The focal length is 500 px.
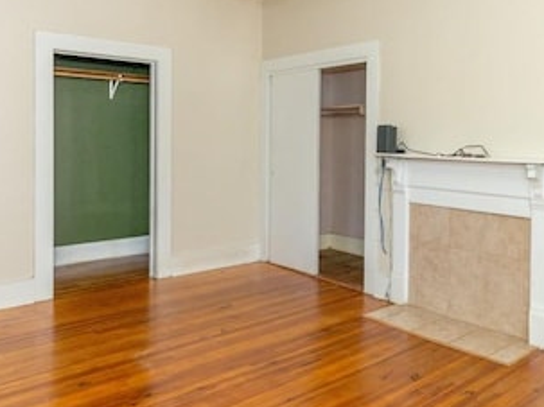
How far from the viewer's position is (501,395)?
265 centimetres

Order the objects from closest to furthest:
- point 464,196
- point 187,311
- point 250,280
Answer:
point 464,196 < point 187,311 < point 250,280

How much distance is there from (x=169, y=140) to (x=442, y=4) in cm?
289

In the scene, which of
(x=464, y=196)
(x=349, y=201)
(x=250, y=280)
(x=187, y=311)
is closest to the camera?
(x=464, y=196)

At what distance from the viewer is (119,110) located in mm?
6268

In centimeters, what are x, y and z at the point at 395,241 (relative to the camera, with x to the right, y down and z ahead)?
(106, 31, 419)

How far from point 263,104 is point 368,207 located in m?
1.86

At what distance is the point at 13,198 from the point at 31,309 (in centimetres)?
90

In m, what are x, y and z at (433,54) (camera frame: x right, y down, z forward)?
(1.28, -1.18, 3.74)

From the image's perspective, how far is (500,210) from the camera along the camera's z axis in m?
3.34

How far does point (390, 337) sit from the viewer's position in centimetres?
349

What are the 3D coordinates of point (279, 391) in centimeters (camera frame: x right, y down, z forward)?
(7, 100, 289)

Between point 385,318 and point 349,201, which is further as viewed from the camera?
point 349,201

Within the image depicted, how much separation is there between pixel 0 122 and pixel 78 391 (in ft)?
7.88

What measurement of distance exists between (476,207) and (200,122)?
9.76ft

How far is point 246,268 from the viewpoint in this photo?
18.2 ft

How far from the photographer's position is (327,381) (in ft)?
9.73

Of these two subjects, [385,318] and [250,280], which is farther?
[250,280]

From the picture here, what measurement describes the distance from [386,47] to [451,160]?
4.13 feet

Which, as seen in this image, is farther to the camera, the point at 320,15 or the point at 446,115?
the point at 320,15

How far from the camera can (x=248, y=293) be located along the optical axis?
467 centimetres

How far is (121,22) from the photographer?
15.7 feet

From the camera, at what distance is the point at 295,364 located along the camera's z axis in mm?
3201
